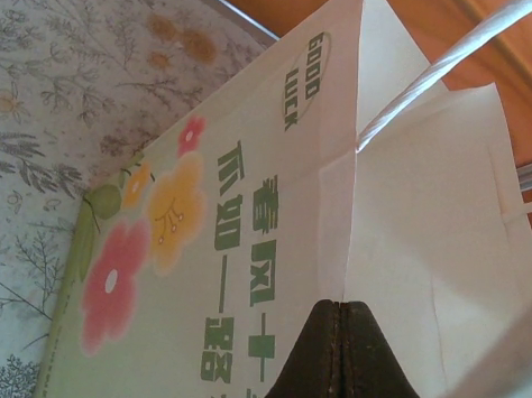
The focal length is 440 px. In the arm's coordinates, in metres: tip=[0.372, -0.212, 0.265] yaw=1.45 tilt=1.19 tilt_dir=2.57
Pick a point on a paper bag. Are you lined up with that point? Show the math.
Paper bag: at (420, 271)
Where the gripper would land, going straight down: (6, 385)
Offset right in the image ≈ 0.125 m
Offset up in the image ≈ 0.051 m
Image right, in the arm's axes = (cos(yaw), sin(yaw)) = (cos(1.45), sin(1.45)) = (0.121, 0.993)
Image up, in the arm's axes = (-sin(yaw), cos(yaw)) = (-0.993, 0.121)
Move = offset right × image right + offset up × image up = 0.125 × (0.121, 0.993) + 0.051 × (-0.993, 0.121) = (-0.036, 0.130) m
Target = tip + move = (0.372, -0.212) + (-0.036, 0.130) = (0.336, -0.082) m
Length of the move = √((-0.036)² + 0.130²) = 0.135 m
Lined up (within 0.02 m)? 0.135 ≥ 0.02, so no
